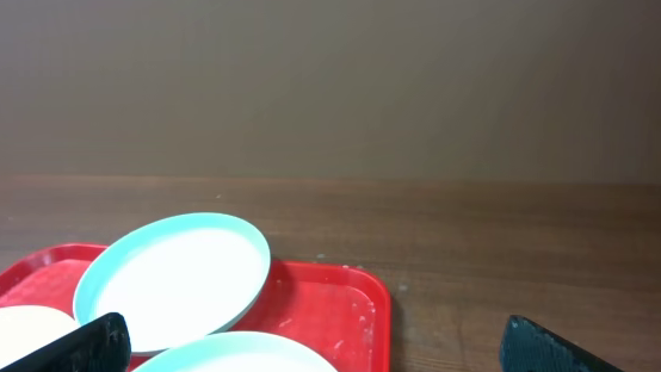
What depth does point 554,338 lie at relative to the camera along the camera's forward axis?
7.9 centimetres

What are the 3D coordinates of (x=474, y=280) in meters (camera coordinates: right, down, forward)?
(0.147, 0.097, 0.400)

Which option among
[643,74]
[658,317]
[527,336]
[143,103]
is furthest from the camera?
[143,103]

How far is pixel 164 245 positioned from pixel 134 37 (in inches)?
13.23

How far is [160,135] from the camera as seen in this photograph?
63.2cm

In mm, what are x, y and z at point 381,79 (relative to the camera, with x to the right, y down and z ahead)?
(71, -152, 555)

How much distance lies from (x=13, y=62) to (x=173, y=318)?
1.804 feet

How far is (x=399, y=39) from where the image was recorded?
529 millimetres

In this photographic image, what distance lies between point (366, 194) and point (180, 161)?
0.321 meters

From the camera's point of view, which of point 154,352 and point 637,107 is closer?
point 154,352

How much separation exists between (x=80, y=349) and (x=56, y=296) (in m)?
0.393

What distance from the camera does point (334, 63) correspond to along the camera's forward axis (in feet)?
1.810

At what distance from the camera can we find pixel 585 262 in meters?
0.424

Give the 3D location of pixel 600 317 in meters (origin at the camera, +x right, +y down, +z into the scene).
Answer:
(0.241, 0.118, 0.351)

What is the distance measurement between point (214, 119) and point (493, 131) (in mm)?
424

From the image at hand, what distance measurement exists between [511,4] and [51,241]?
66.1 cm

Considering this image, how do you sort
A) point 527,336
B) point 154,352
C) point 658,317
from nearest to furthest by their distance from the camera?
point 527,336, point 154,352, point 658,317

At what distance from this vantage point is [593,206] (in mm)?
539

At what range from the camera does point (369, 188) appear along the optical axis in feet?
1.991

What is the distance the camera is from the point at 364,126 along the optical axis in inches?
23.19

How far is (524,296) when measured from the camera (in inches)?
14.82

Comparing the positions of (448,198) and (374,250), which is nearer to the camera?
(374,250)

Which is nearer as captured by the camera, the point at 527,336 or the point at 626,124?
the point at 527,336
